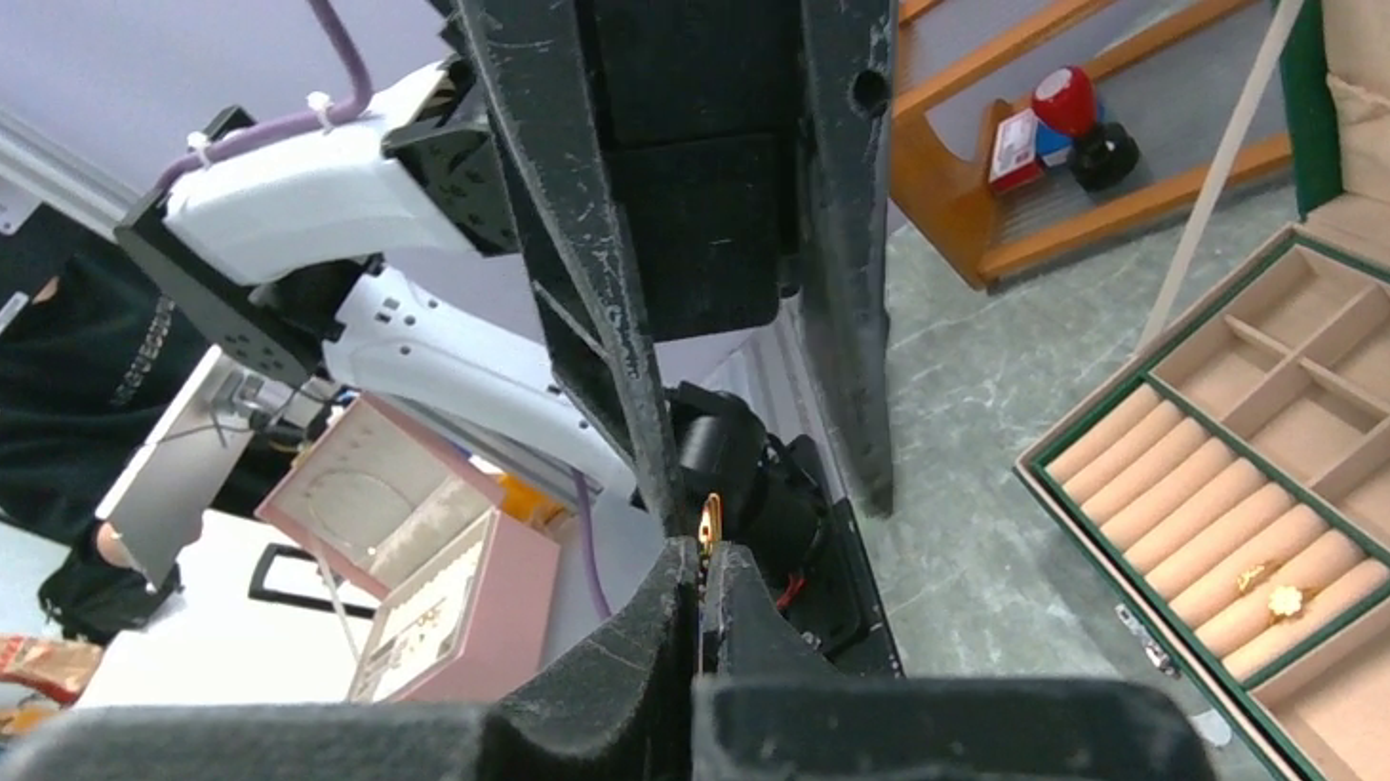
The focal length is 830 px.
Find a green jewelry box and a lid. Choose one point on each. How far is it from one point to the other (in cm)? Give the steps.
Green jewelry box: pixel (1288, 475), depth ≈ 31.7 cm
Lid: pixel (385, 490), depth ≈ 87.1 cm
Difference in the image plane ≈ 59.2 cm
Depth difference = 87.1 − 31.7 = 55.4 cm
Straight-line distance = √(difference in the image plane² + depth difference²) = √(59.2² + 55.4²) = 81.1 cm
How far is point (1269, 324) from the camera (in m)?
0.377
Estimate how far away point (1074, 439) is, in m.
0.402
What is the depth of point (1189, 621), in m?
0.317
